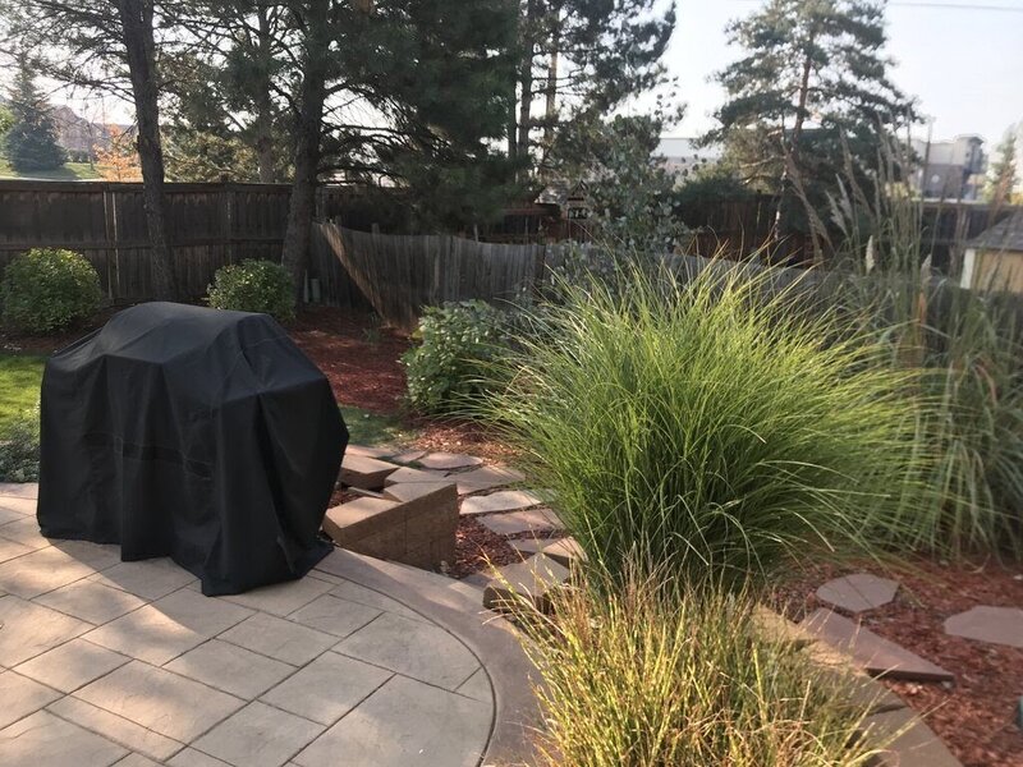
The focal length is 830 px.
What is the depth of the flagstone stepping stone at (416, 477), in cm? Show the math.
Edges: (385, 479), (445, 473)
Real span ≈ 33.2 cm
Span in pixels = √((445 - 385)² + (479 - 473)²) = 60 px
Distance = focal length × real span / span in pixels = 830 × 33.2 / 60 = 459.3 cm
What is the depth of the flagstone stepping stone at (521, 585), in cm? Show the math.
Edges: (482, 603), (570, 572)
Real span ≈ 35.1 cm
Span in pixels = √((570 - 482)² + (603 - 572)²) = 93 px
Distance = focal length × real span / span in pixels = 830 × 35.1 / 93 = 313.3 cm
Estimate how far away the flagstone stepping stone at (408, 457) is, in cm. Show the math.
Edges: (392, 462), (426, 450)
Real span ≈ 23.4 cm
Span in pixels = √((426 - 392)² + (462 - 450)²) = 36 px
Distance = focal length × real span / span in pixels = 830 × 23.4 / 36 = 539.5 cm
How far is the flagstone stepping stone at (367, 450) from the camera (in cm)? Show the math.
Edges: (345, 450), (396, 453)
Real span ≈ 33.4 cm
Span in pixels = √((396 - 345)² + (453 - 450)²) = 51 px
Distance = focal length × real span / span in pixels = 830 × 33.4 / 51 = 543.6 cm
